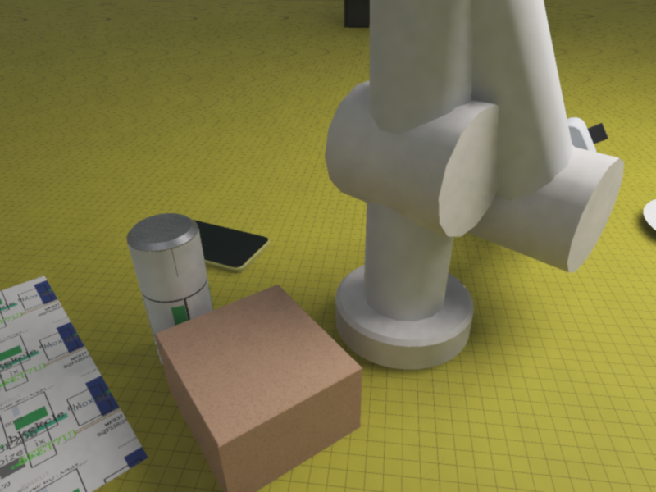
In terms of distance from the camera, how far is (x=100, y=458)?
0.355 m

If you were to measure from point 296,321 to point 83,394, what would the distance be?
7.57 inches

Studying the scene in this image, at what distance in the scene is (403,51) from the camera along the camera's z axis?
30.5 centimetres

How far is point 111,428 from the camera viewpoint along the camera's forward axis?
377mm

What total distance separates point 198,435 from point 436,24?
0.316m

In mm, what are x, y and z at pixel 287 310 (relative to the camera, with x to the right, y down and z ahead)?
(-33, 52, 392)

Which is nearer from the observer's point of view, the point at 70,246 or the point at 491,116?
the point at 491,116

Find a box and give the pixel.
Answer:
(260, 387)

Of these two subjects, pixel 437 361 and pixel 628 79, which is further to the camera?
pixel 628 79

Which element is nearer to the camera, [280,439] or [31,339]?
[280,439]

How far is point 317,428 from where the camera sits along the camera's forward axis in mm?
341

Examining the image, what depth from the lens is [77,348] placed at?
451mm

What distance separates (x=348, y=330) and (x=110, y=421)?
0.206 meters

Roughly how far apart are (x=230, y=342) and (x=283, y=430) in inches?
3.09

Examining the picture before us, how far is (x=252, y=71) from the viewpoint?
53.53 inches

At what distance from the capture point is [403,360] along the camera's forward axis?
0.413 meters

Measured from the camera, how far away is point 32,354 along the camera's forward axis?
445mm

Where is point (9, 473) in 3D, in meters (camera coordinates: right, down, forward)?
(-0.227, 0.162, 0.346)

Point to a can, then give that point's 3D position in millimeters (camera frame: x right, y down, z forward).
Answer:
(170,270), at (-118, 18, 362)
